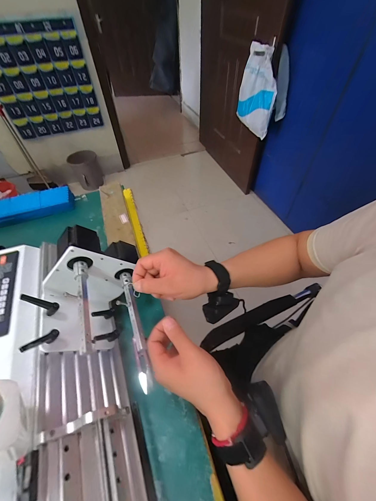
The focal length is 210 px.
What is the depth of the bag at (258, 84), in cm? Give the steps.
Opposite edges: (272, 45), (251, 131)
Physical span ≈ 42.9 cm
Apparent span = √((272 − 251)² + (131 − 45)²) = 89 px
Depth = focal length × physical span / apparent span = 210 × 42.9 / 89 = 101.2 cm
